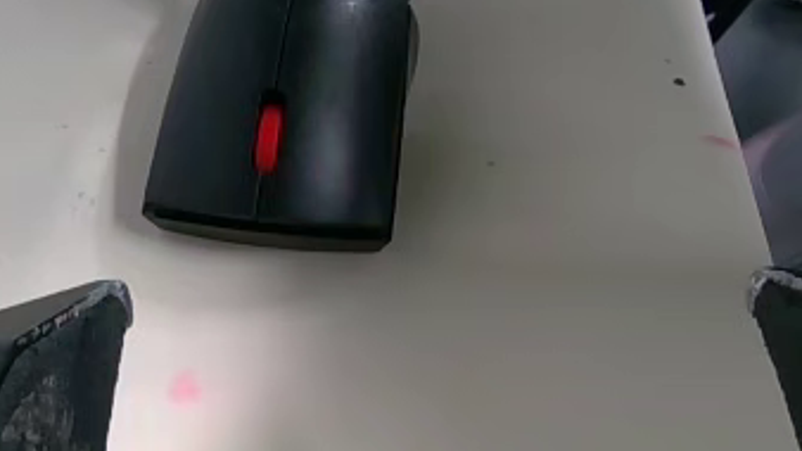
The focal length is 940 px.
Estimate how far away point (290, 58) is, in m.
0.23
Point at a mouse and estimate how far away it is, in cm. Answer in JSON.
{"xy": [276, 153], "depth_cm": 21.7}
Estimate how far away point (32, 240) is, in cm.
22.7
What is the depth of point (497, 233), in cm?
23.4
